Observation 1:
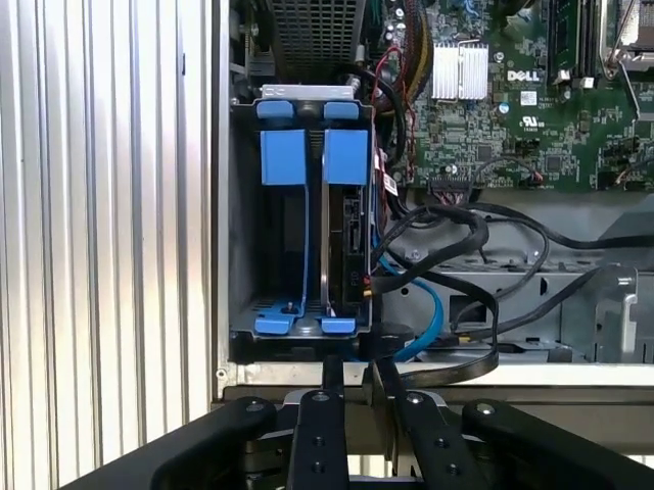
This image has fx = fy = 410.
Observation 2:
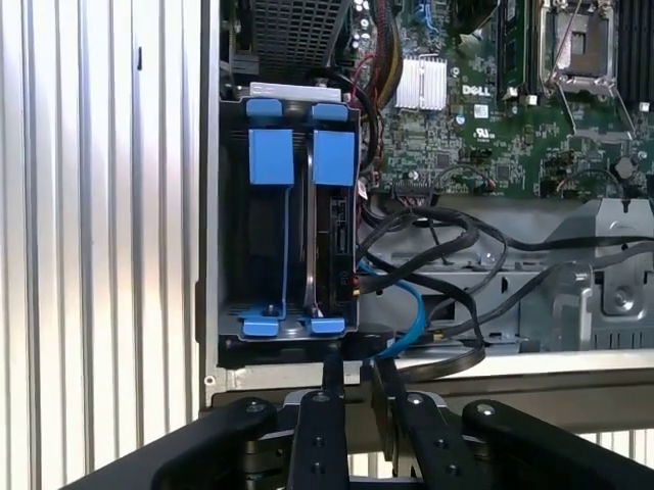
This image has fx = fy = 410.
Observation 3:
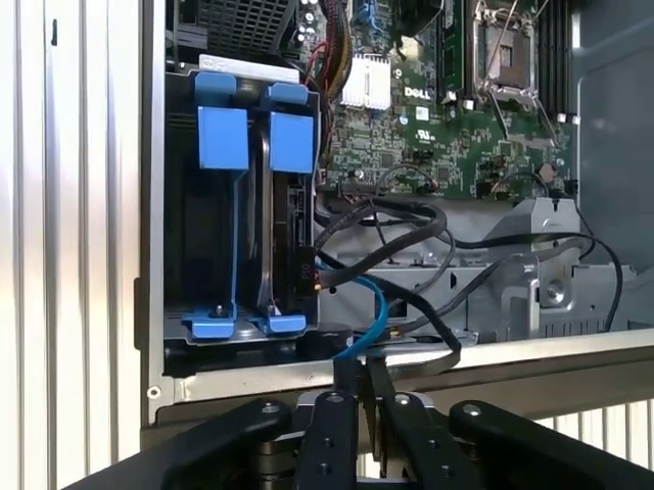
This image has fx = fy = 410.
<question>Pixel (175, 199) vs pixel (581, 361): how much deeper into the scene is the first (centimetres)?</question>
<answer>7.8</answer>
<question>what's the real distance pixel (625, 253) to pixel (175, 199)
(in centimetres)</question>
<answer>41.5</answer>
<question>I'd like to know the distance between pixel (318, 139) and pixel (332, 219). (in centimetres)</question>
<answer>14.2</answer>
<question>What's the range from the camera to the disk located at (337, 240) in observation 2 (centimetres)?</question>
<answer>20.4</answer>
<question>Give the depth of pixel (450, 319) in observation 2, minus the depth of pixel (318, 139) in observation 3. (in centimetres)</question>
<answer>8.0</answer>
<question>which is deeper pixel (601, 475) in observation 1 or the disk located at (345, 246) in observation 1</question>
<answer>disk located at (345, 246) in observation 1</answer>
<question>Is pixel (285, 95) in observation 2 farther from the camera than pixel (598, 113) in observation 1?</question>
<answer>no</answer>
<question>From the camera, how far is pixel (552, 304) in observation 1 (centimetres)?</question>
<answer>24.2</answer>
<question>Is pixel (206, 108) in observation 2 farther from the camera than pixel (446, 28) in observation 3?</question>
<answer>no</answer>
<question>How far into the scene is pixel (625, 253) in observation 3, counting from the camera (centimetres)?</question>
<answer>38.8</answer>
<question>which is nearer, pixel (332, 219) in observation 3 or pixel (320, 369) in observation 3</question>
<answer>pixel (320, 369) in observation 3</answer>
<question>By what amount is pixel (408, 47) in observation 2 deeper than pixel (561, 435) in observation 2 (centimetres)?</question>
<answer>25.3</answer>
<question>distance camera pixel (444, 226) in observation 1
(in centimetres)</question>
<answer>34.2</answer>
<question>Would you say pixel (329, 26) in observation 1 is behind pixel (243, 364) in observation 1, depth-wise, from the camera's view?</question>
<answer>yes</answer>
